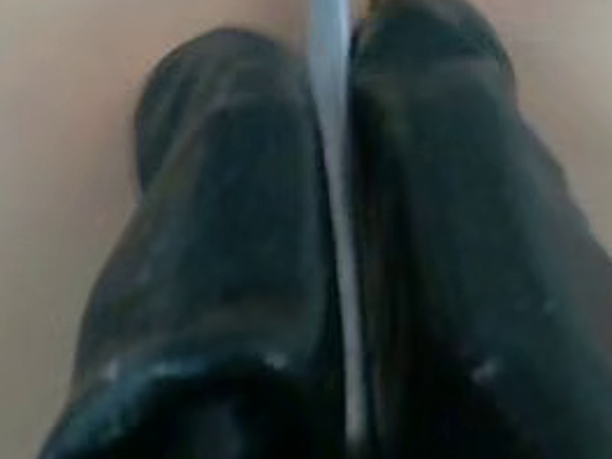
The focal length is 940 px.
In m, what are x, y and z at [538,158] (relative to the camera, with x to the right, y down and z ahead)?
(0.022, -0.007, 0.087)

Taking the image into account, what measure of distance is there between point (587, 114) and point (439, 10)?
0.066 ft

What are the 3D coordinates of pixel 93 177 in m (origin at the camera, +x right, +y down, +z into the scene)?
(-0.022, -0.005, 0.095)

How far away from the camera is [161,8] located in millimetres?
105

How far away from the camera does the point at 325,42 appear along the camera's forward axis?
10.8 centimetres

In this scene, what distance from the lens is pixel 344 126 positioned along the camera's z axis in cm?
10.1

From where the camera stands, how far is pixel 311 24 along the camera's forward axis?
10.9 cm

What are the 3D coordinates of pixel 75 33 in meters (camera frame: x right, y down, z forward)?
(-0.026, -0.022, 0.105)

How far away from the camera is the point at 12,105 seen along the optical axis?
10.1cm

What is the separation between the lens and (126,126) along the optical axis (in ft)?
0.323

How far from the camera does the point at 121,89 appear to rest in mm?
100

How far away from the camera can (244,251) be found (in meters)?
0.066

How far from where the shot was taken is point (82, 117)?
0.099 m
